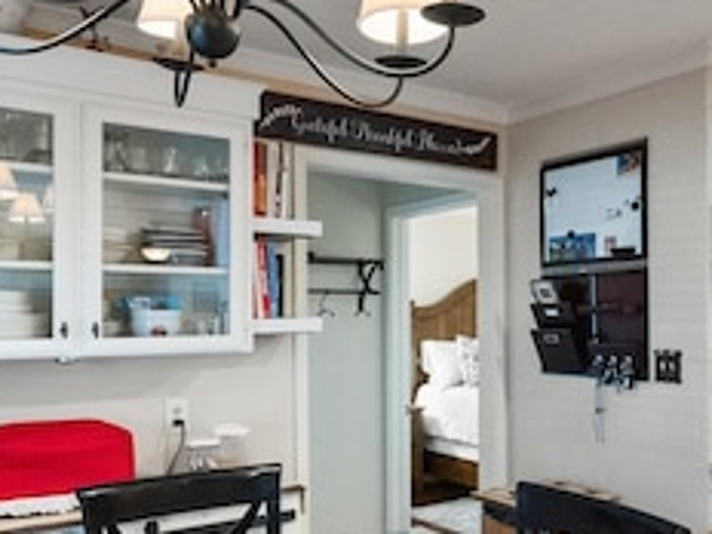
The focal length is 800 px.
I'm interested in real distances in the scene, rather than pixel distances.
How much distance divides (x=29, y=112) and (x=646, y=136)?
2243 mm

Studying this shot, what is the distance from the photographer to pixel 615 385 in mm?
3298

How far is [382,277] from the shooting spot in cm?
491

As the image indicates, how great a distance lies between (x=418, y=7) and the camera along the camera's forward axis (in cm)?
159

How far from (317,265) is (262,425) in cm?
165

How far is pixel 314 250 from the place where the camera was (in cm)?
469

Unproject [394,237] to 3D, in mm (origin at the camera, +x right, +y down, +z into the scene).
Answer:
(276, -165, 4891)

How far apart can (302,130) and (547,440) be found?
1.77 meters

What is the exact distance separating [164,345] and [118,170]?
588 mm

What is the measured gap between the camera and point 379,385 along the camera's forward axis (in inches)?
189

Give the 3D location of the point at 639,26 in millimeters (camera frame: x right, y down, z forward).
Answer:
(1024, -853, 2768)

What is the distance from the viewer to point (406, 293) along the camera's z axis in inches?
191

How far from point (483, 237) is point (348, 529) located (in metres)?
1.88

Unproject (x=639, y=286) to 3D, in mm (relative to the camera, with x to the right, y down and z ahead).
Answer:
(1214, 86, 3230)

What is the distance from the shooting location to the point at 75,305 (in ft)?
8.68

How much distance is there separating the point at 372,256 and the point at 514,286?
1.24 m

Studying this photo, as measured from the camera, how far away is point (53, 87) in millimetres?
2641

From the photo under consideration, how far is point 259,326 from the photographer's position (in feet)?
9.80
